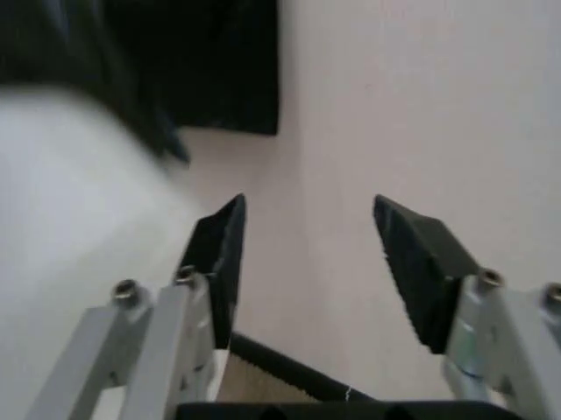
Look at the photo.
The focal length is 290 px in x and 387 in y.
Pixel 429,361 sits 38.0 centimeters from the camera.
Pixel 117,31 sits 35.4 centimeters from the camera.
Pixel 162,98 sits 36.4 centimeters from the camera.
Pixel 198,196 sits 47.7 centimeters from the camera.
Pixel 372,394 sits 46.3 centimeters from the camera.
